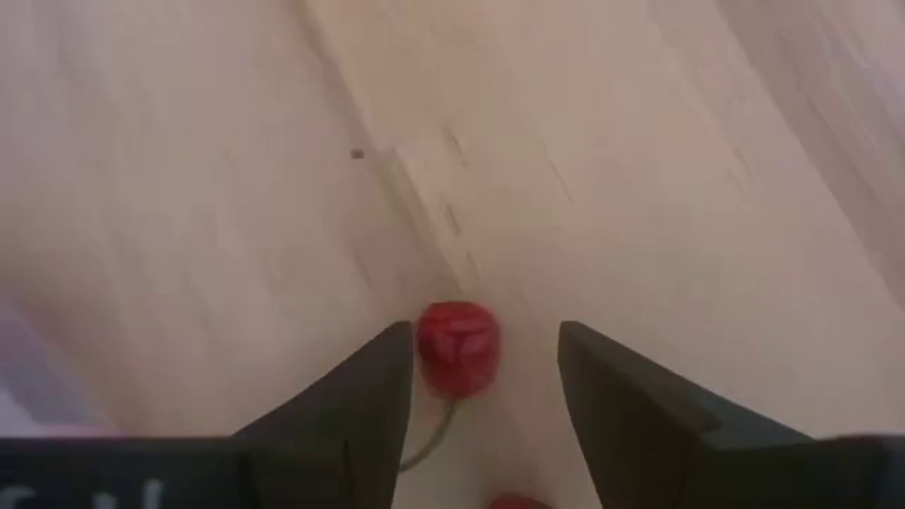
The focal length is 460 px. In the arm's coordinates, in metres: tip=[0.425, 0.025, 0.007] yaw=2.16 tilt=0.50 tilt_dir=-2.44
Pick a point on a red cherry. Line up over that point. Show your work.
Red cherry: pixel (457, 332)
Going straight down, the gripper lands at: (491, 334)
Offset right in the picture ≈ -0.009 m
Offset up in the picture ≈ 0.000 m
Picture right, in the arm's axes = (cos(yaw), sin(yaw)) = (cos(2.16), sin(2.16)) = (-0.556, 0.831)
Picture up, in the arm's axes = (-sin(yaw), cos(yaw)) = (-0.831, -0.556)
Move = offset right × picture right + offset up × picture up = -0.009 × (-0.556, 0.831) + 0.000 × (-0.831, -0.556) = (0.005, -0.007) m
Goal = tip + move = (0.425, 0.025) + (0.005, -0.007) = (0.430, 0.018) m
Length of the move = √(0.005² + (-0.007)²) = 0.009 m
Lined up already (within 0.02 m)? 0.009 < 0.02, so yes
